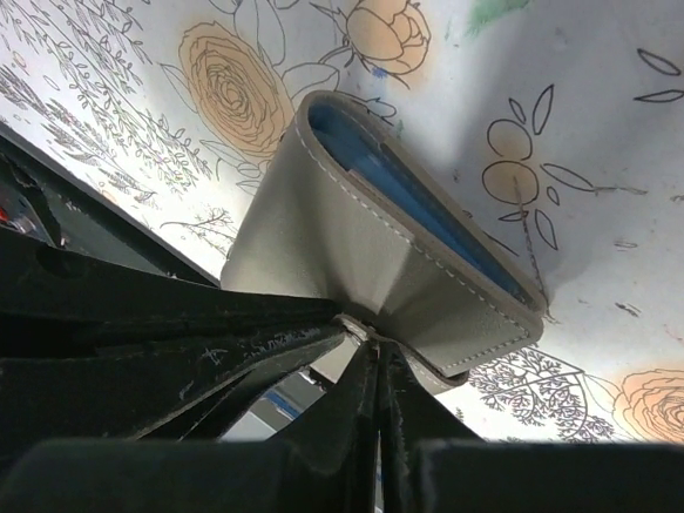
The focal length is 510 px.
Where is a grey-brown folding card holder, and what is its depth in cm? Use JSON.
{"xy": [358, 235], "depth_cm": 12.2}
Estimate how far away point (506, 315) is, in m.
0.117
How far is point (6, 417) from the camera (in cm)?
7.0
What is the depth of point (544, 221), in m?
0.110
